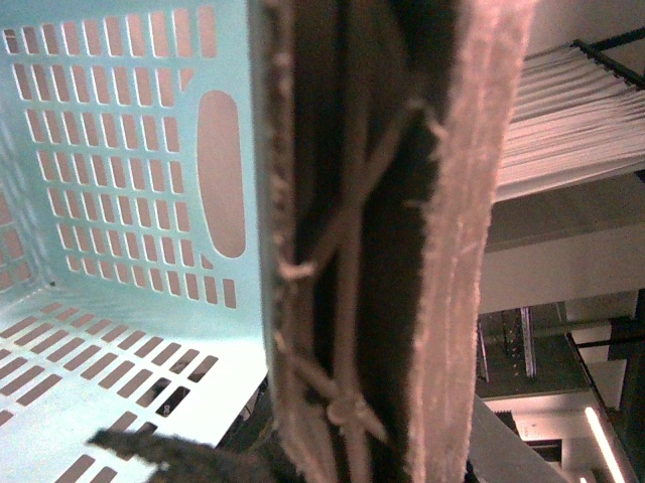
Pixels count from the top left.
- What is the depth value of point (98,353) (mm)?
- around 276 millimetres
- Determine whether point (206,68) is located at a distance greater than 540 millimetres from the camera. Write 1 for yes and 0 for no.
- 0
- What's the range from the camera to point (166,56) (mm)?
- around 231 millimetres
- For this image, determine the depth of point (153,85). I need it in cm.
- around 24.1 centimetres
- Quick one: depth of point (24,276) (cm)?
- around 32.3 centimetres
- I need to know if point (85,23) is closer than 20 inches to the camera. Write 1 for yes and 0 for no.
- 1
